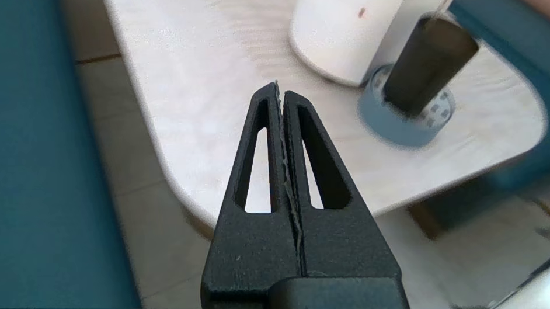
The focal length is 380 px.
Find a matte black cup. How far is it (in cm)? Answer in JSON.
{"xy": [441, 48], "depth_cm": 42.8}
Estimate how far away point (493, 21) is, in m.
1.324
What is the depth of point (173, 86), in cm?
54.9
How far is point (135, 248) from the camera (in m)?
1.104
